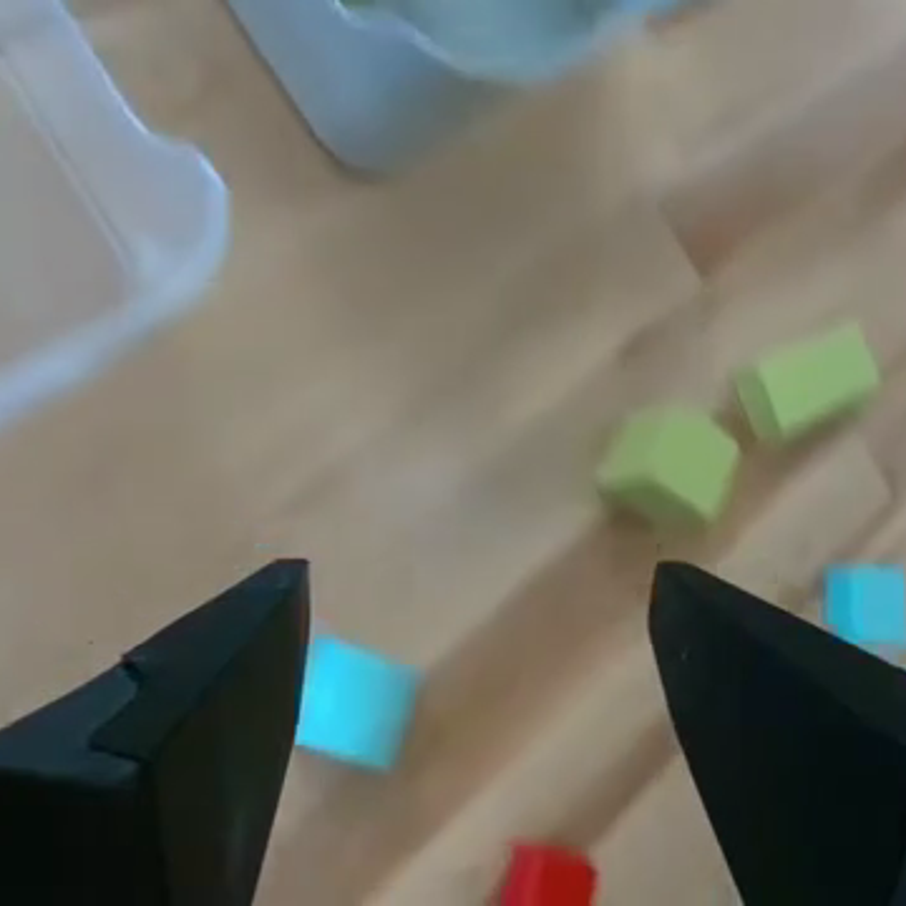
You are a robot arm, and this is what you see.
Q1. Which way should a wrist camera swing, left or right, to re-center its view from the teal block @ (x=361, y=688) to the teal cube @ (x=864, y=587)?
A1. right

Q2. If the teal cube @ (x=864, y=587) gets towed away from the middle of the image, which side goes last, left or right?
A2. left

